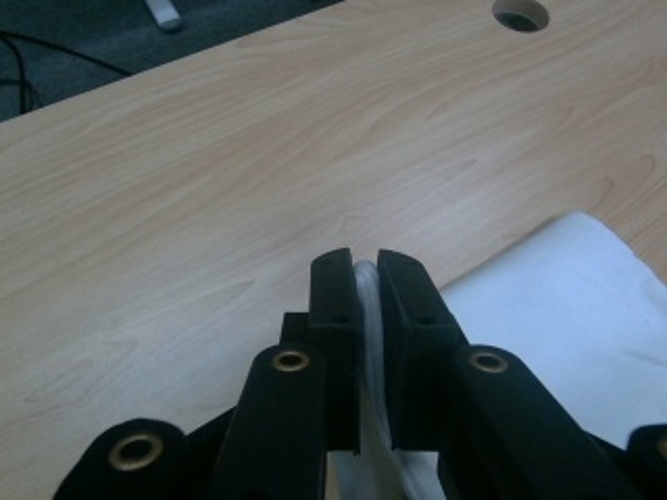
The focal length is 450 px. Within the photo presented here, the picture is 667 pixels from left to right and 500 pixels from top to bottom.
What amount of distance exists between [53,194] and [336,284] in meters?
0.272

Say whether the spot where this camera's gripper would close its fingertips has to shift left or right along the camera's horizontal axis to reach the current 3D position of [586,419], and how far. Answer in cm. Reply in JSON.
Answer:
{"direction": "right", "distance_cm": 11.8}

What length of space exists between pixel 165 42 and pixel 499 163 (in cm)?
134.0

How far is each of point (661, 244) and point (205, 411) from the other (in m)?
0.300

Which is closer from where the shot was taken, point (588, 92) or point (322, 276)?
point (322, 276)

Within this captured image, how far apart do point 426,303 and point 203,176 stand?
24.9cm

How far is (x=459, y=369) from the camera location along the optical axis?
6.7cm

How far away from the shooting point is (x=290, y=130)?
0.323 meters

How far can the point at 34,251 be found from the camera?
0.268m

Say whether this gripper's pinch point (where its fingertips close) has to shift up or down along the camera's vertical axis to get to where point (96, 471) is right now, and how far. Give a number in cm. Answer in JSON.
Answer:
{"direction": "down", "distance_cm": 2.0}

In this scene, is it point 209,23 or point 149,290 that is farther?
point 209,23

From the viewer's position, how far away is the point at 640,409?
229 mm

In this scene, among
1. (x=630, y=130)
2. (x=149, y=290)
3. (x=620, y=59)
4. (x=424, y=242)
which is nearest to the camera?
(x=149, y=290)

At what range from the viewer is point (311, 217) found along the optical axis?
0.955 feet

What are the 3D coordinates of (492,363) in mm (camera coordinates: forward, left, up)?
(70, -24, -18)

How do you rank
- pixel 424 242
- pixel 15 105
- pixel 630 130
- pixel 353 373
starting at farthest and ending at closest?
pixel 15 105
pixel 630 130
pixel 424 242
pixel 353 373

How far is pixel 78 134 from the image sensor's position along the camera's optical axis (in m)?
0.310

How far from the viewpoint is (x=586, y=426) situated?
0.223 m

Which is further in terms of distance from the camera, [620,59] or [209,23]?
[209,23]

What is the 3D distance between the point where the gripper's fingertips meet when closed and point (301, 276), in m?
0.162

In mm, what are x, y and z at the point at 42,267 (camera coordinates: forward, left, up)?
(264, 175, -11)

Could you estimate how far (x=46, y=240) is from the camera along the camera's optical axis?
0.272 meters

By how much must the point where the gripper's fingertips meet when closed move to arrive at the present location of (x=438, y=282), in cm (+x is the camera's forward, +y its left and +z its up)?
(16.3, -5.7, -1.3)

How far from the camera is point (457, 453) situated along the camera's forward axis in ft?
0.221

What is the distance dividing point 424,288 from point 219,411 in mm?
183

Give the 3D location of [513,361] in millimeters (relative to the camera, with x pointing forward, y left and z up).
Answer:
(69, -27, -17)

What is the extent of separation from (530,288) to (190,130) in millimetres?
247
